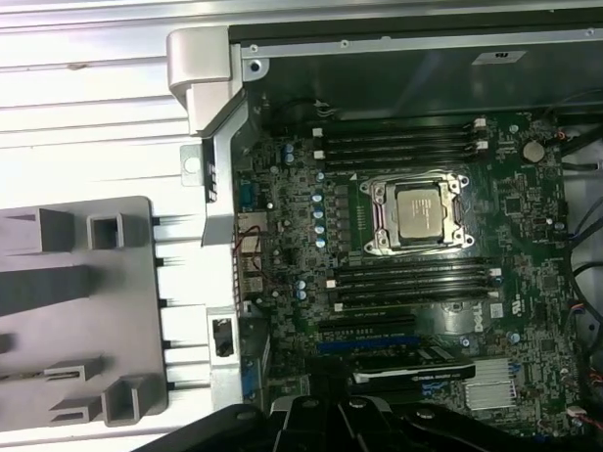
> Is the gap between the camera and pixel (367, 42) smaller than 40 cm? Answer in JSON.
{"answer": true}
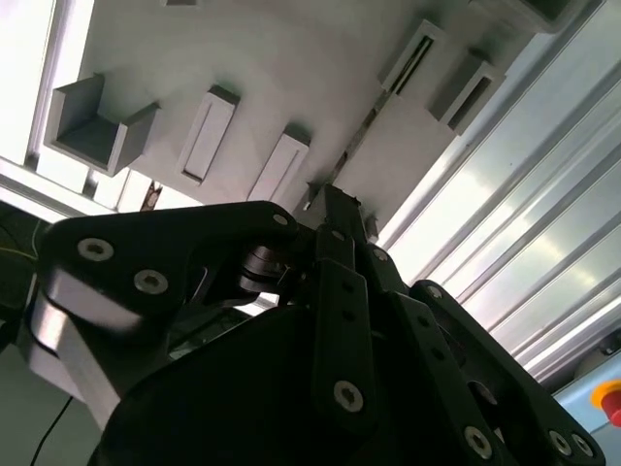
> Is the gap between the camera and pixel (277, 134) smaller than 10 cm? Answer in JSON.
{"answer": false}
